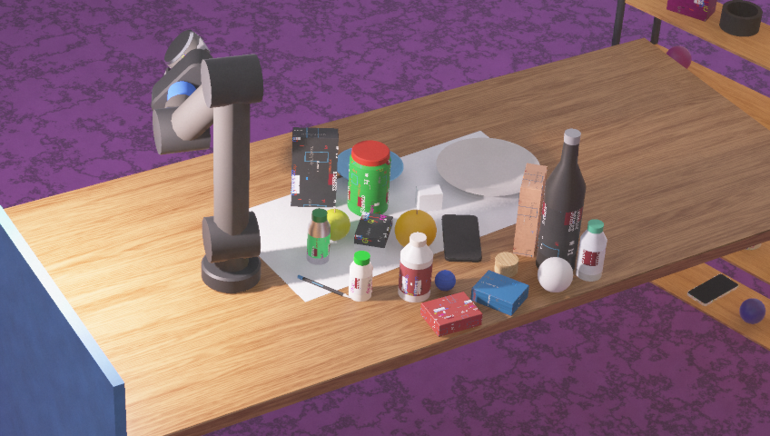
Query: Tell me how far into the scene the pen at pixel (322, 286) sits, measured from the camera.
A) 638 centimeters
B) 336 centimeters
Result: B) 336 centimeters
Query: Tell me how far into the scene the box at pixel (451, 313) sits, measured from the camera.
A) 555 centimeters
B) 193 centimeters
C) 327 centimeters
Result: C) 327 centimeters
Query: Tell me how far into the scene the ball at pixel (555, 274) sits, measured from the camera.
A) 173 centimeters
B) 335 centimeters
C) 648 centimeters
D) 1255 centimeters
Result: B) 335 centimeters
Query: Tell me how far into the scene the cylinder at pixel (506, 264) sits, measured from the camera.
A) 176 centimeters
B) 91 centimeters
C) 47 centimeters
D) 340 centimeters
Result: D) 340 centimeters
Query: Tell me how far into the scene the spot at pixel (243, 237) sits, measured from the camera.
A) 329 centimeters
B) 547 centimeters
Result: A) 329 centimeters
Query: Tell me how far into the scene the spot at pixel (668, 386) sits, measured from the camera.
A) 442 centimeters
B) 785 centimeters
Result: A) 442 centimeters
